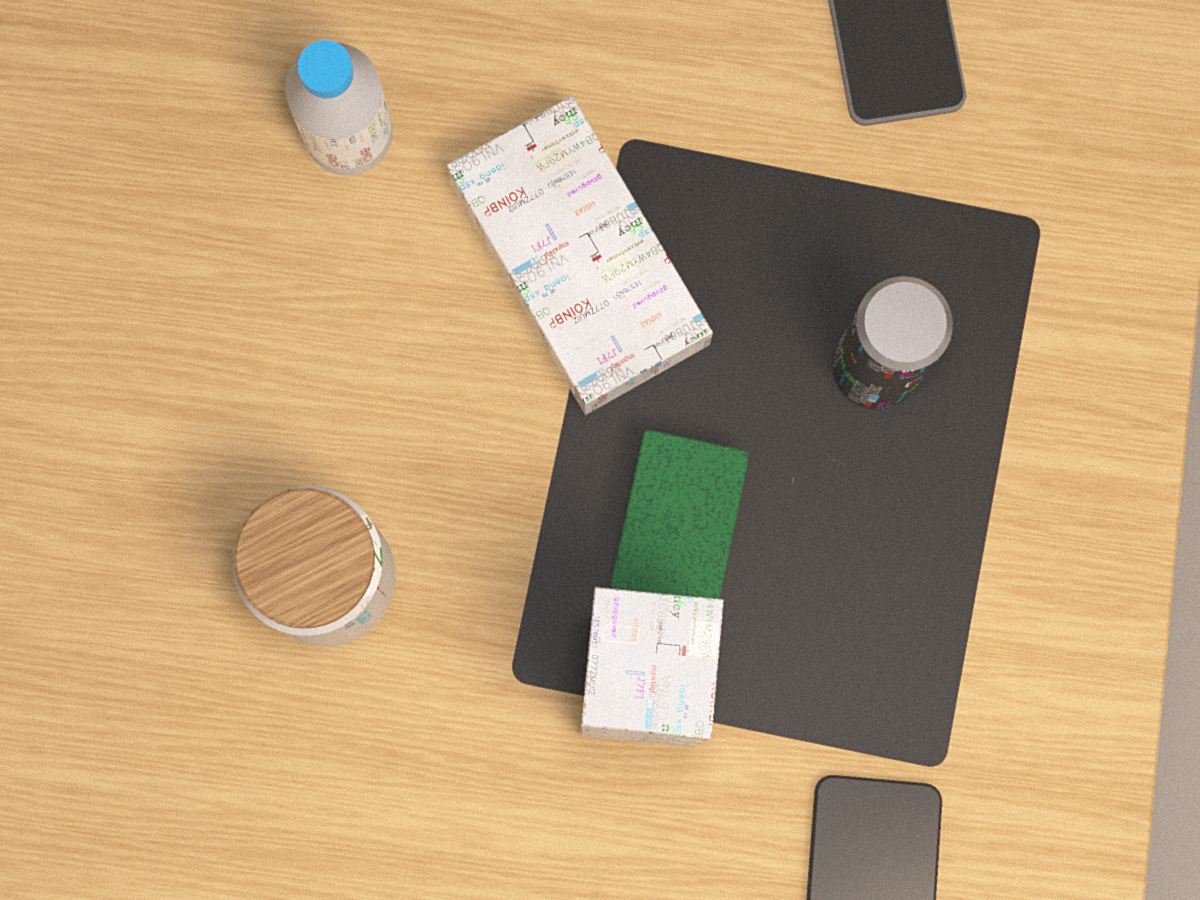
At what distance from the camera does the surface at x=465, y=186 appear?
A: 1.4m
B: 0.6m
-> A
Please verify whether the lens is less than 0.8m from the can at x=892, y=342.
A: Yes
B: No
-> B
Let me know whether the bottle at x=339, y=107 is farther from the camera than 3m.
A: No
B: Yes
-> A
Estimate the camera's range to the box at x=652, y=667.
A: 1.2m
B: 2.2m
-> A
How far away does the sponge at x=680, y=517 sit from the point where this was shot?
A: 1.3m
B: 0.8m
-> A
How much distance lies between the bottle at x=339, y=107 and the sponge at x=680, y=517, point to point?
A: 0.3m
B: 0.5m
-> A
